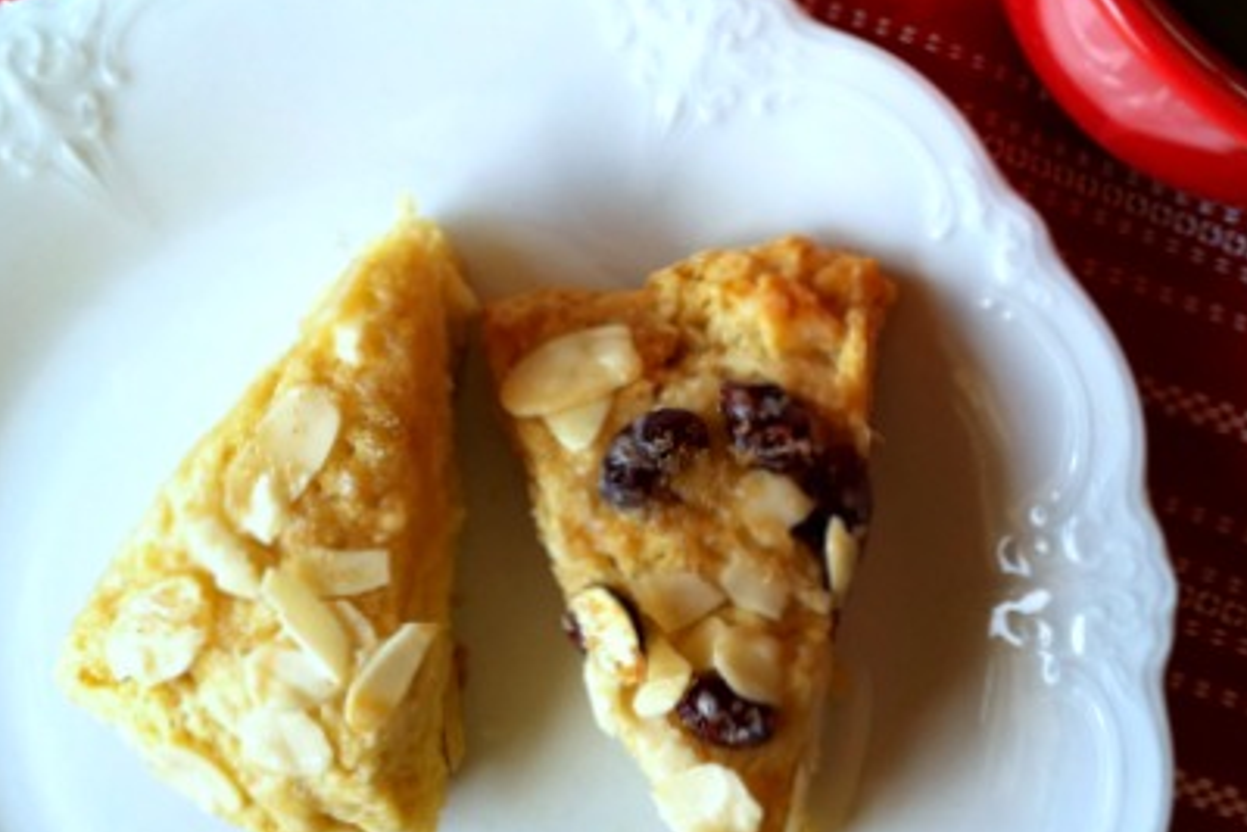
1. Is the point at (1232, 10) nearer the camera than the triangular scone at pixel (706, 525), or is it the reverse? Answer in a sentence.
Looking at the point at (1232, 10) and the triangular scone at pixel (706, 525), the camera sits closer to the point at (1232, 10).
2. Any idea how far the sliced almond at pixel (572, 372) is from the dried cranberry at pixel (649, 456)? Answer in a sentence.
The direct distance between the sliced almond at pixel (572, 372) and the dried cranberry at pixel (649, 456) works out to 15 mm.
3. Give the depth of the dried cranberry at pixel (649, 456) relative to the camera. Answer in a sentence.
The distance from the camera to the dried cranberry at pixel (649, 456) comes out to 358 mm.
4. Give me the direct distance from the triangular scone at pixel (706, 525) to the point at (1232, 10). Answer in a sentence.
Measured point to point, the triangular scone at pixel (706, 525) and the point at (1232, 10) are 101 mm apart.
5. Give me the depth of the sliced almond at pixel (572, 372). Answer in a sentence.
Measured from the camera, the sliced almond at pixel (572, 372) is 361 mm away.
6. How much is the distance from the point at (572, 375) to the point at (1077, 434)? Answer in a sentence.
As the crow flies, the point at (572, 375) to the point at (1077, 434) is 69 mm.
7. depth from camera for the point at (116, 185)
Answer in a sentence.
The estimated depth of the point at (116, 185) from the camera is 370 mm.
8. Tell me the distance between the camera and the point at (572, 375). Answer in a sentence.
The z-distance from the camera to the point at (572, 375) is 360 mm.
